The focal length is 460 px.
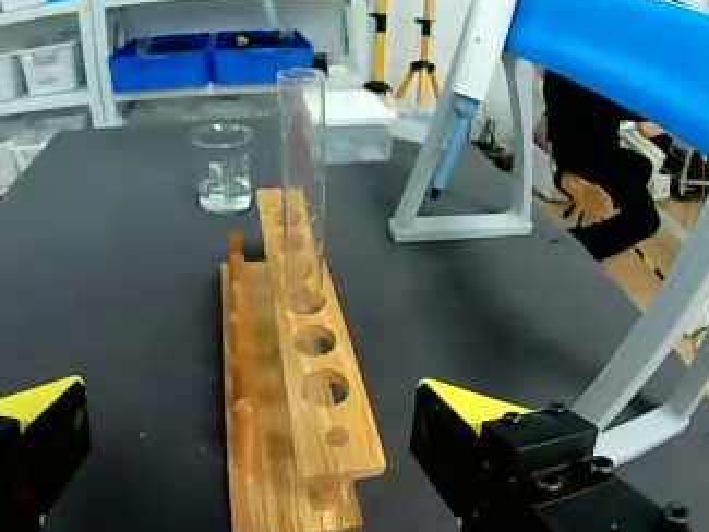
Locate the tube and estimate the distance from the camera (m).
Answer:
(304, 182), 0.200 m

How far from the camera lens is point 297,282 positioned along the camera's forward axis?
23.7 centimetres

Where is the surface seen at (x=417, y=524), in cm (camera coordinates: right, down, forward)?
(4.3, 14.5, 23.1)

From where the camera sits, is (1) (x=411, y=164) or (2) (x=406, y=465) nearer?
(2) (x=406, y=465)

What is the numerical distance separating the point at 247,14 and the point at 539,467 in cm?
243.0

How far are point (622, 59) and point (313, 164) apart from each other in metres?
0.191

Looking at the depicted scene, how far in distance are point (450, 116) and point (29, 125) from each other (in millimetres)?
2220

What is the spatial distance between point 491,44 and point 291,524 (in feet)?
1.122

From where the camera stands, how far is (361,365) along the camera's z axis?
32.8cm

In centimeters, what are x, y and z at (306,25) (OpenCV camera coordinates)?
(-20.5, -124.2, 215.0)

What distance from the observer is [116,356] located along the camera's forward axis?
0.303 m

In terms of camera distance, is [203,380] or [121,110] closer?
[203,380]

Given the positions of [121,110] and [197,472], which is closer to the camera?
[197,472]

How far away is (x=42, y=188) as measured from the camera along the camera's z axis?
0.497m

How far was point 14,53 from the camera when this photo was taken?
1.427 m

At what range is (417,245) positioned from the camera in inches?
18.19

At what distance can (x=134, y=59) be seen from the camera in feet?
5.118

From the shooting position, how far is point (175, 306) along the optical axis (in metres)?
0.356
